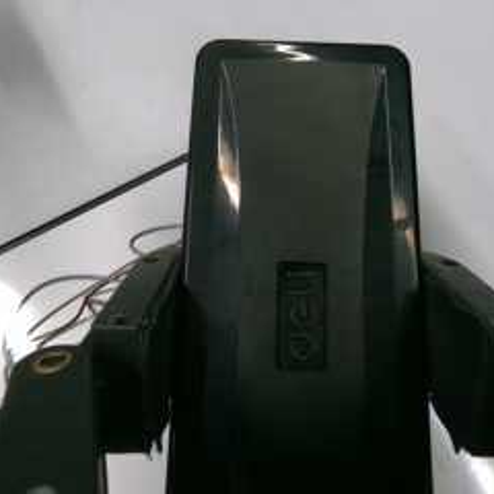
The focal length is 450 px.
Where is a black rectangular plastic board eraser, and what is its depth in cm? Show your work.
Location: (297, 270)
Endpoints: (186, 267), (416, 267)
Size in the image = 416 - 186 = 230 px
Actual size ≈ 4.1 cm
Distance = focal length * actual size / size in the image = 450 * 4.1 / 230 = 8.0 cm
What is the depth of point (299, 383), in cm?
7.5
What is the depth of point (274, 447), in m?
0.073
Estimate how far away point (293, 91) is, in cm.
8.4
